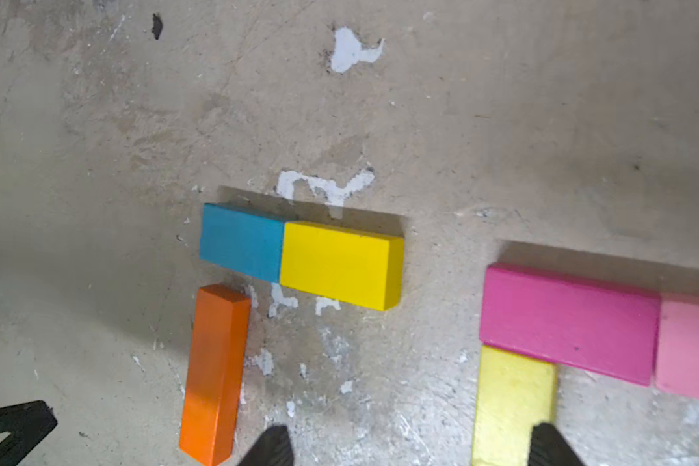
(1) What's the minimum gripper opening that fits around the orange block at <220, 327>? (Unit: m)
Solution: 0.032 m
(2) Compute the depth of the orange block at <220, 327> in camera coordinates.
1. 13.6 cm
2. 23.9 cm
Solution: 2
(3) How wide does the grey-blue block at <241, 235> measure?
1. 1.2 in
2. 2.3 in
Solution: 1
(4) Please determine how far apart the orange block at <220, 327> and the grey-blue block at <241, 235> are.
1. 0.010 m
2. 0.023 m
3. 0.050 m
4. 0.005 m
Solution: 3
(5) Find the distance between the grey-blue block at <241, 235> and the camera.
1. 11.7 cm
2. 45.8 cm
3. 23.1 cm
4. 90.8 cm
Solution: 3
